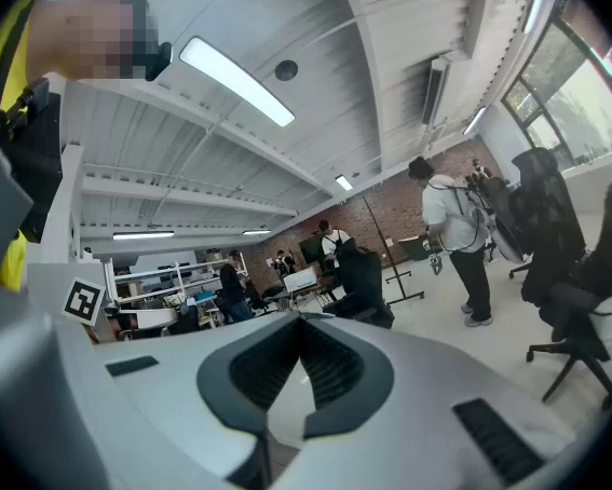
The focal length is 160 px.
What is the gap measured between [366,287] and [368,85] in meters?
2.48

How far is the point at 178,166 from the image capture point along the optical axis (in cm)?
179.9

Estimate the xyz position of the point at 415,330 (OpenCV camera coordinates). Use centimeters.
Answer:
(119.4, 95.7, 152.0)

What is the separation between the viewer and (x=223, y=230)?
4.67m

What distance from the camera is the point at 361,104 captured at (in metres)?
1.84

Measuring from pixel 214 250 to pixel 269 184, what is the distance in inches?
95.49

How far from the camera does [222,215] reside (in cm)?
391.0

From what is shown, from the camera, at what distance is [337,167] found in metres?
3.62

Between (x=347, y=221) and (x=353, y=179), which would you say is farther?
(x=347, y=221)

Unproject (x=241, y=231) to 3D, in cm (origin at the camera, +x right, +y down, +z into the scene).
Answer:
(-219.8, -44.3, 529.7)

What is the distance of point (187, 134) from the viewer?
1404 mm

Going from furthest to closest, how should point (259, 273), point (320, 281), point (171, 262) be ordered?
point (259, 273) → point (171, 262) → point (320, 281)

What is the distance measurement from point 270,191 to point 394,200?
3.43 meters

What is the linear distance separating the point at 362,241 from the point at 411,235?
1446mm

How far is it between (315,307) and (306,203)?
125.76 inches

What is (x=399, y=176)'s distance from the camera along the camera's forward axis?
4.08 m

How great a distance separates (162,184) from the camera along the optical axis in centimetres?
194.5

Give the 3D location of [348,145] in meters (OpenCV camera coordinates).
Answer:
(0.845, -1.959, 2.845)

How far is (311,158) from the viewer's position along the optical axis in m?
2.92

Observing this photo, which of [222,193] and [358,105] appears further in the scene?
[222,193]

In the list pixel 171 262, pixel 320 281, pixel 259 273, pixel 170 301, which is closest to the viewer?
pixel 170 301

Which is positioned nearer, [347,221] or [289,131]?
[289,131]

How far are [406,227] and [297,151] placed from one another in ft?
11.76
